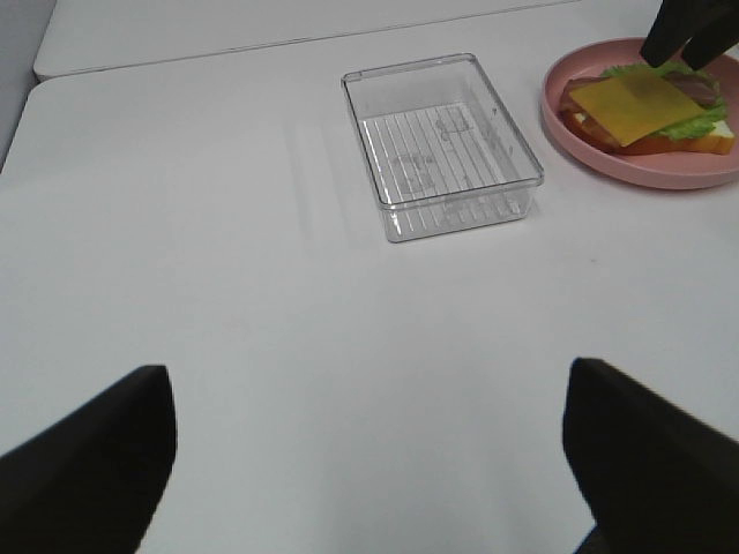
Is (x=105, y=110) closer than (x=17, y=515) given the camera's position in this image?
No

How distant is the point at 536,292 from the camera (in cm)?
43.3

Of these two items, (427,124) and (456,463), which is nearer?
(456,463)

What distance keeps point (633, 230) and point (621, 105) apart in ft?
0.420

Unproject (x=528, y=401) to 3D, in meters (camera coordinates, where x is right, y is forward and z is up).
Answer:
(0.106, 0.377, -0.098)

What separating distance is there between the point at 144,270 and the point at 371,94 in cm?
27.2

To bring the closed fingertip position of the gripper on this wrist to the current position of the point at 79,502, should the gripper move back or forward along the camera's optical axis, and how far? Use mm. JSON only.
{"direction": "back", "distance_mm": 37}

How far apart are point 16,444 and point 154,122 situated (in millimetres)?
341

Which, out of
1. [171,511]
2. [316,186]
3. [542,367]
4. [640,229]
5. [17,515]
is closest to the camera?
[17,515]

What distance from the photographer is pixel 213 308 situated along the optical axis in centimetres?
43.8

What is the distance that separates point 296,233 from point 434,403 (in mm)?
190

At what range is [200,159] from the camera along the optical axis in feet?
1.815

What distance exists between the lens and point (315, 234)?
1.585ft

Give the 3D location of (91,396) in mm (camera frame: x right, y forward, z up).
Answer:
(-189, 395, -99)

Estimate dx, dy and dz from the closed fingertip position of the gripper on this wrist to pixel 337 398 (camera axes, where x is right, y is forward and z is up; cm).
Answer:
(-2.0, 26.3, -6.7)

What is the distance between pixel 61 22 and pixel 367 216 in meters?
0.539

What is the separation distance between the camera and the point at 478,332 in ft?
1.354

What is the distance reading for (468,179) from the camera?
51.8 centimetres

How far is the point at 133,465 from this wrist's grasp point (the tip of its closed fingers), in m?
0.046

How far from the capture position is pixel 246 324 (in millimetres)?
427

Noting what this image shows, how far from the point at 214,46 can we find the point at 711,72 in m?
0.541

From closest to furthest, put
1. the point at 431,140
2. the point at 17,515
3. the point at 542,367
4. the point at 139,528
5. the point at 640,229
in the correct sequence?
the point at 17,515 < the point at 139,528 < the point at 542,367 < the point at 640,229 < the point at 431,140

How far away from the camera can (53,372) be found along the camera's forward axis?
1.340 feet

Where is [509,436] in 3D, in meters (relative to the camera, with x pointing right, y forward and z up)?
(0.090, 0.362, -0.117)

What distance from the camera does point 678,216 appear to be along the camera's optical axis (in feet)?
1.562

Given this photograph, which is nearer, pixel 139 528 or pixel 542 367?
pixel 139 528

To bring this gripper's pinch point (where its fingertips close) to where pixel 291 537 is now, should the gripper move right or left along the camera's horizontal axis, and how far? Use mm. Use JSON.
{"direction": "left", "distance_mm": 43}
